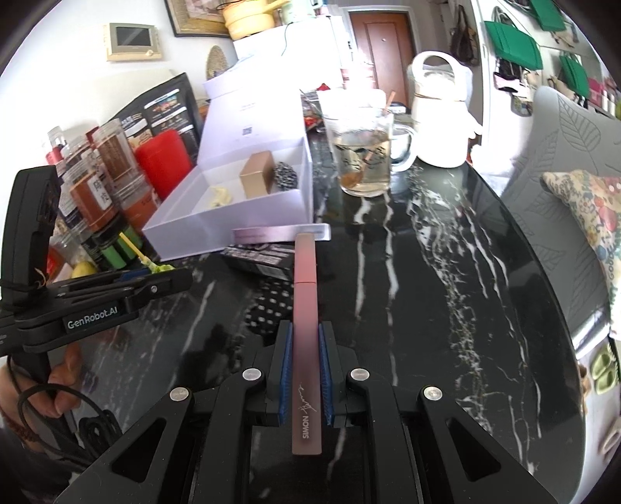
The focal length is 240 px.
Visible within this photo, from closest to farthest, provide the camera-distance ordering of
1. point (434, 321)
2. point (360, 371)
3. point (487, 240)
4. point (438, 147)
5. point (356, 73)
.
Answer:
point (360, 371) → point (434, 321) → point (487, 240) → point (438, 147) → point (356, 73)

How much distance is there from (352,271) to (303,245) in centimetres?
8.2

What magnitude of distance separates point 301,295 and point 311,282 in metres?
0.01

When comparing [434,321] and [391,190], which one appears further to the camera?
[391,190]

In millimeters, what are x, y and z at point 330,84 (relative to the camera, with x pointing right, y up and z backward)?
(112, 810, -846)

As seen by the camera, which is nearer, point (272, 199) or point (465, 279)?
point (465, 279)

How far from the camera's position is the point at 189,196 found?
38.1cm

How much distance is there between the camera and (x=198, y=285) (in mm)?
250

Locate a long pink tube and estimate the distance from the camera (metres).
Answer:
(306, 310), 0.125 metres

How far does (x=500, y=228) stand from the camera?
0.21 m

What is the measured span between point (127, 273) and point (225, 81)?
521 mm

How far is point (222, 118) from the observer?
0.43m

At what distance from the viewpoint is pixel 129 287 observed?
0.12m

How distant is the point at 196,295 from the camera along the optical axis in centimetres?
24.0

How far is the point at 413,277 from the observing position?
198 millimetres

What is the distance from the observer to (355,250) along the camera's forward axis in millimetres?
237

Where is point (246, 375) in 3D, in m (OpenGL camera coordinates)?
(-0.021, -0.040, -0.077)

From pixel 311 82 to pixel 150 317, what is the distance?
109.6 cm
